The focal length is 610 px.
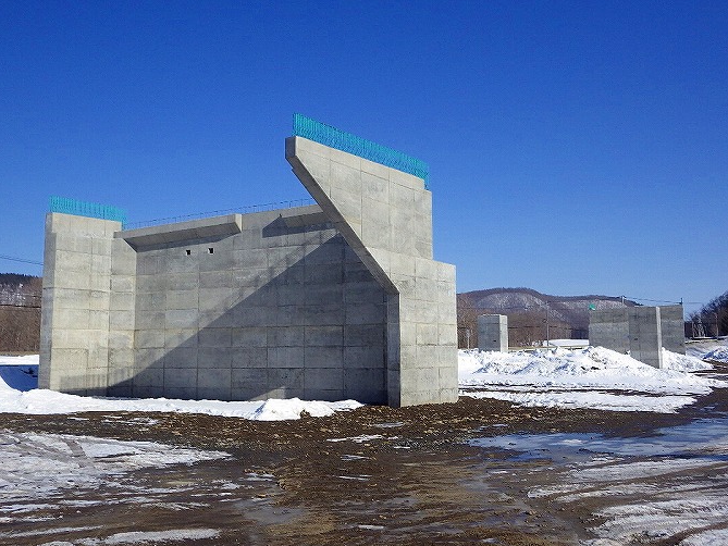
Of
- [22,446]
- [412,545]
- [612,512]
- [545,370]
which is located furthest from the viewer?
[545,370]

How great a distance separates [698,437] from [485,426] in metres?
4.60

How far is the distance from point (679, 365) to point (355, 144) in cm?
3836

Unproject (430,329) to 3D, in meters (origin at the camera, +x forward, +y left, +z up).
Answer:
(19.46, -2.12, -1.79)

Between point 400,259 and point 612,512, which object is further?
point 400,259

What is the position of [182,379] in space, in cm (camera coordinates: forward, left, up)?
(2261, 676, -395)

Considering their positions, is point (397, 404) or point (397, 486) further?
point (397, 404)

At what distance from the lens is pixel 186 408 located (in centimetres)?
1912

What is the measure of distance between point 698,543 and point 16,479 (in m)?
8.71

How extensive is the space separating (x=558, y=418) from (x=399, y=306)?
5464 millimetres

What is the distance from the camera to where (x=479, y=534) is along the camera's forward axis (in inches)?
235

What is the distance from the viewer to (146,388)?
23.3 m

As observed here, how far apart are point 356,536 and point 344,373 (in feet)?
45.7

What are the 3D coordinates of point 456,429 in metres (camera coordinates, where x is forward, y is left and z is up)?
(14.53, -2.21, -3.74)

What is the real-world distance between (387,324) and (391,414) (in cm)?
298

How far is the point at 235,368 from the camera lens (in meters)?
21.6

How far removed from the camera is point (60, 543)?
5693 mm

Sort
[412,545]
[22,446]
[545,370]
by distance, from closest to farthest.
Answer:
[412,545] < [22,446] < [545,370]

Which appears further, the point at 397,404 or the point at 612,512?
the point at 397,404

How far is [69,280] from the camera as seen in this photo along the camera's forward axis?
76.5 feet

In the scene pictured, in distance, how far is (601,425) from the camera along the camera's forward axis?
15.2 m

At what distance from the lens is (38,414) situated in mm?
17559

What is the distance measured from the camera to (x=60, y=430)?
1418 centimetres
